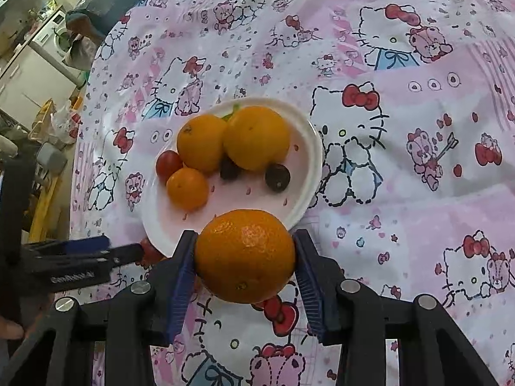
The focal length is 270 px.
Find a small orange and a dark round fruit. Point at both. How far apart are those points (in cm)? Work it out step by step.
Small orange: pixel (245, 249), depth ≈ 9.8 cm
Dark round fruit: pixel (276, 173), depth ≈ 24.0 cm
Gap across the image ≈ 3.9 cm
Depth gap = 24.0 - 9.8 = 14.2 cm
Straight-line distance = sqrt(gap across the image^2 + depth gap^2) = sqrt(3.9^2 + 14.2^2) = 14.7 cm
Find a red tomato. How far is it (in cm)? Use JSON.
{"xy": [168, 162], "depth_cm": 28.2}
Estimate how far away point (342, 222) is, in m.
0.20
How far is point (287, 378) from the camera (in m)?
0.15
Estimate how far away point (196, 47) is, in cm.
42.4
